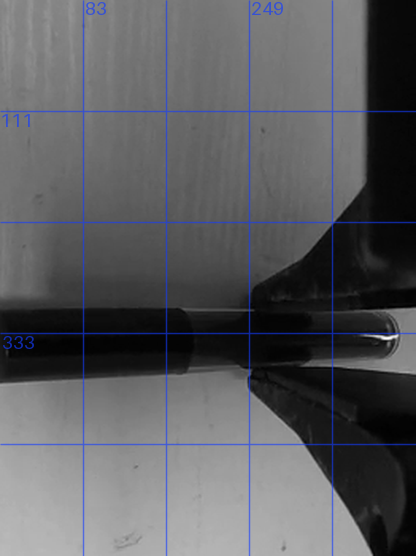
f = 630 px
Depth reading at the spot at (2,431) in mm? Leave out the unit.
117
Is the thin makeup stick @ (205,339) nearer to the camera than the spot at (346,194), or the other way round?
thin makeup stick @ (205,339)
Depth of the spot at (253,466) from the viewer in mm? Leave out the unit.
157
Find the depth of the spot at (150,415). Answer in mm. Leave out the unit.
136
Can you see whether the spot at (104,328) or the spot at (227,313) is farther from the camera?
spot at (227,313)
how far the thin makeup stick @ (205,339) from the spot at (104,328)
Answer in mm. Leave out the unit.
23
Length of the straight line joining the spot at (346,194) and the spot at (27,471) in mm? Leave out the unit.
100
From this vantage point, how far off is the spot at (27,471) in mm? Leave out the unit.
122
